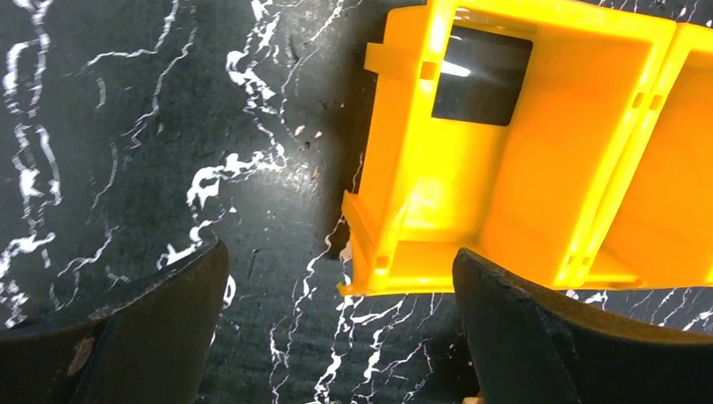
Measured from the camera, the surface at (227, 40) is 19.8 cm away.
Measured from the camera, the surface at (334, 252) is 26.7 cm away.
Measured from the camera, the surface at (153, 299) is 8.9 cm away.
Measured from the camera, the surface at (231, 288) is 25.7 cm away.
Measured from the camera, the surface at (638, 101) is 18.3 cm away.
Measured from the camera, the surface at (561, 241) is 21.5 cm away.
